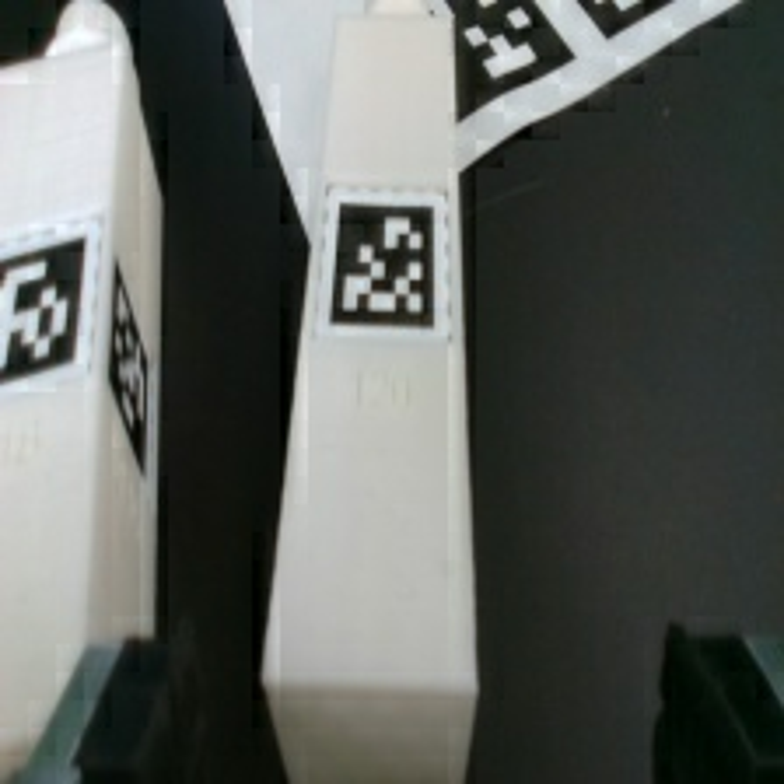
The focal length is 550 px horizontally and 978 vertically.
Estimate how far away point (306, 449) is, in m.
0.092
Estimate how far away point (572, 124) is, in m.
0.174
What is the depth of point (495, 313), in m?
0.145
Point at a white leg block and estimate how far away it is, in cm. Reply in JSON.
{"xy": [372, 652], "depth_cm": 7.9}
